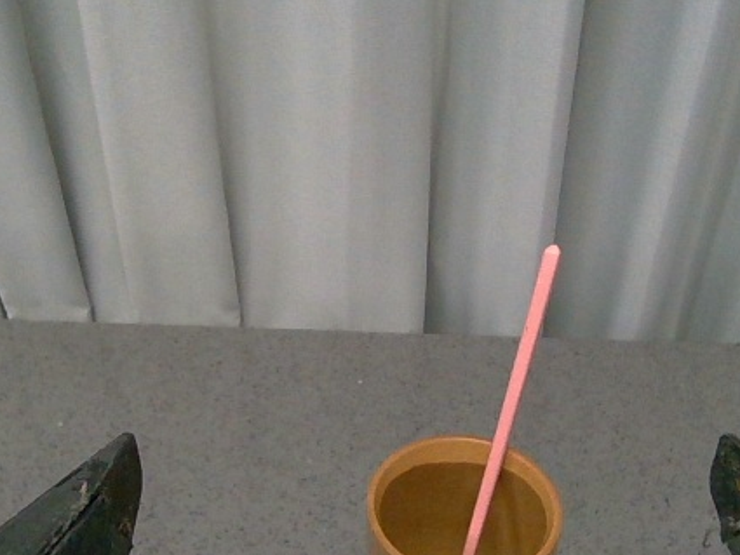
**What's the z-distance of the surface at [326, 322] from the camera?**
0.637 metres

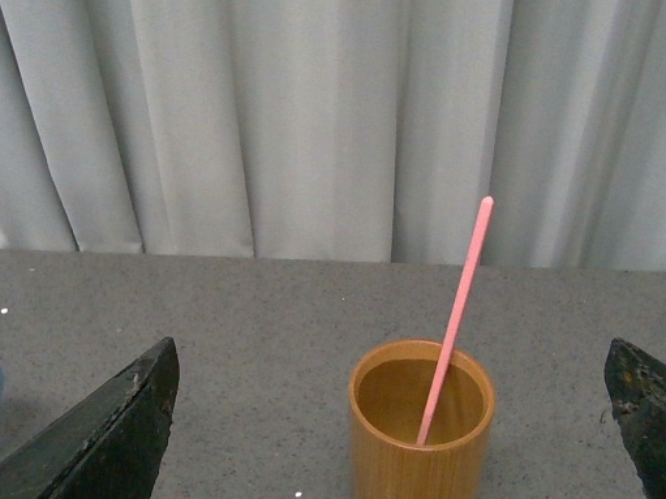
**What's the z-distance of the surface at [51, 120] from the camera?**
0.540 metres

